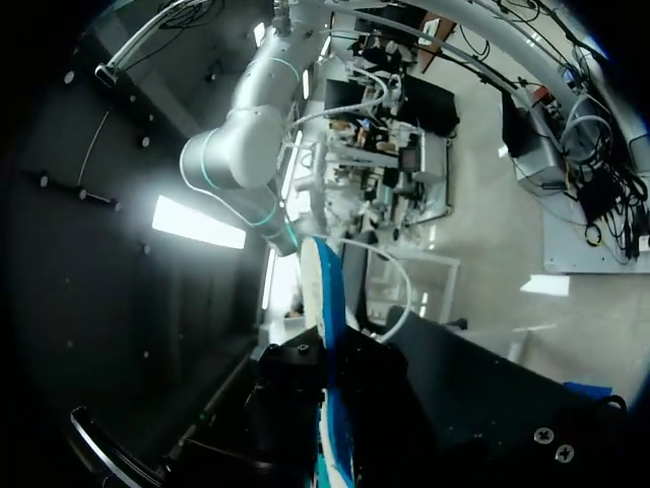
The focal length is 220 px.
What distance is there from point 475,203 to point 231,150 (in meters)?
1.500

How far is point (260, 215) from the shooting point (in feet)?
1.683

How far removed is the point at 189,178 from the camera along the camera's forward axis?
31.8 cm

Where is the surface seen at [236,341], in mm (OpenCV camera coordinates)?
(-2187, 2106, 4297)

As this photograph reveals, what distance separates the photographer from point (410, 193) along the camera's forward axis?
6.896 ft

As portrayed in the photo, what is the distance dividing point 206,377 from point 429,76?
5973mm

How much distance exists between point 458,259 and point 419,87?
4.966ft

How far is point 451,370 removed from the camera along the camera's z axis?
0.299 metres

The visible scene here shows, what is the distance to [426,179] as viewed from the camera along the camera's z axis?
1707 millimetres

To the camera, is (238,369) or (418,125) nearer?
(418,125)

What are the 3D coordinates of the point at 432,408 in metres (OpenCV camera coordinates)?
(0.201, 0.314, 0.305)

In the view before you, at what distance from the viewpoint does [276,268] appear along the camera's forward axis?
484.3cm

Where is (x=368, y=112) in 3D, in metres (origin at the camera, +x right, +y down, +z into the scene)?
(0.352, -1.298, 1.714)

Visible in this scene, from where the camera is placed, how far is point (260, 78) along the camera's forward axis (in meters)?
0.282

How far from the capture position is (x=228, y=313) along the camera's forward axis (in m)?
4.209

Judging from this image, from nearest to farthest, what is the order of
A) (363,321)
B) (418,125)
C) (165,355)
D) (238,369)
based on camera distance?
1. (363,321)
2. (418,125)
3. (165,355)
4. (238,369)

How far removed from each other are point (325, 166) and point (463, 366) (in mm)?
1672

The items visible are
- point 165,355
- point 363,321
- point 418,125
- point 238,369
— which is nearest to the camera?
point 363,321

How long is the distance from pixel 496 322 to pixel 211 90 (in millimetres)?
3847

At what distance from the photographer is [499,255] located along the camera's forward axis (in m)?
0.943

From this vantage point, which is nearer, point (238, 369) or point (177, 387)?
point (177, 387)

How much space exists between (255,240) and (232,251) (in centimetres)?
78.9

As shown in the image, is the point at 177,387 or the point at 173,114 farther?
the point at 177,387
